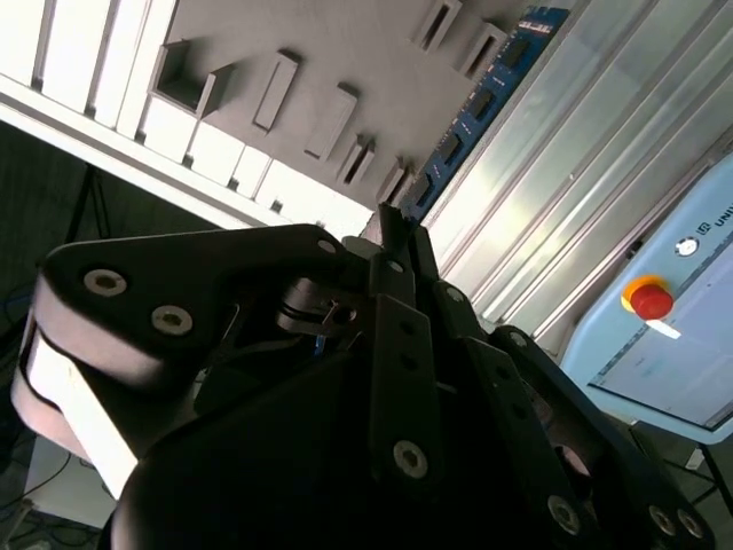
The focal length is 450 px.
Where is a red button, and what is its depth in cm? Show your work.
Pixel: (653, 303)
Endpoints: (637, 288), (664, 315)
Apparent size = √((664 - 637)² + (315 - 288)²) = 38 px
Actual size ≈ 2.9 cm
Distance from the camera = focal length · actual size / apparent size = 450 · 2.9 / 38 = 34.3 cm
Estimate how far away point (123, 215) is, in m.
1.284
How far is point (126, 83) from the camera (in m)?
0.338
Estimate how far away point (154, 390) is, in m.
0.069
